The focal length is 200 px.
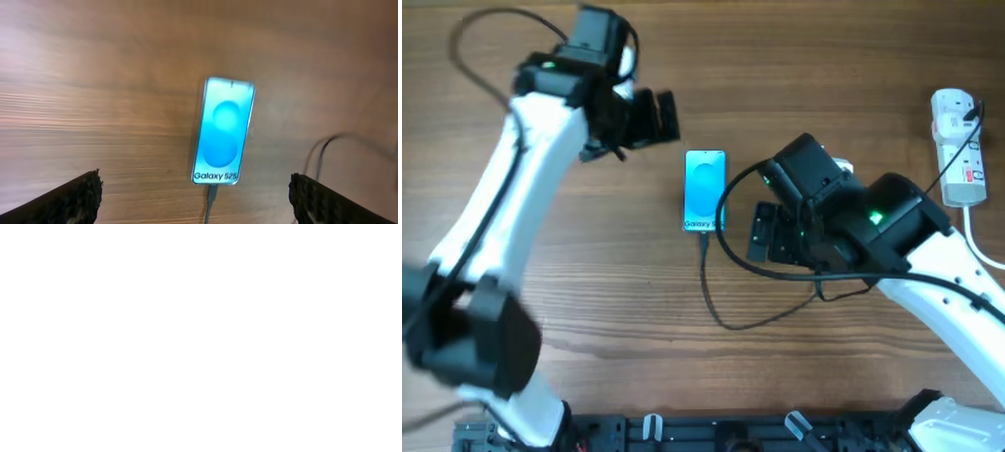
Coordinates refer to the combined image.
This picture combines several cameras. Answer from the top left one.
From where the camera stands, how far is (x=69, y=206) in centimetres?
7.4

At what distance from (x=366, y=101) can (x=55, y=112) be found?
480 mm

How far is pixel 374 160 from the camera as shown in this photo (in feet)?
1.276

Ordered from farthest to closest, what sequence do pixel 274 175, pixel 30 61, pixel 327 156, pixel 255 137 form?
pixel 327 156
pixel 274 175
pixel 255 137
pixel 30 61

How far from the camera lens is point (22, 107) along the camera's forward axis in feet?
0.703

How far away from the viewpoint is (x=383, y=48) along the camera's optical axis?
0.344 metres

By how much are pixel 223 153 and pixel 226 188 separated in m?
0.063

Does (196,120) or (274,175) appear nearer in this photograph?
(196,120)

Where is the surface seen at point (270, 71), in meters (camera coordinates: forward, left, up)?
(0.290, -0.102, 0.060)

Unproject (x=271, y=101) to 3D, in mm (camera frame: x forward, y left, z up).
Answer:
(299, -107, 16)

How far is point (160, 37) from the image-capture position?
0.241 metres

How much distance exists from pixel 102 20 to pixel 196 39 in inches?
4.28

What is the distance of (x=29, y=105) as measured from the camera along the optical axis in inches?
8.49

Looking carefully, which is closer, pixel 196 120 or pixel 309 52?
pixel 196 120

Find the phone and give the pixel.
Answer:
[225,131]

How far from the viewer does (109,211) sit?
0.260 m

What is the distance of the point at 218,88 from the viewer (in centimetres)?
26.4

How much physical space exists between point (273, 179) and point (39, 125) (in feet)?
1.081
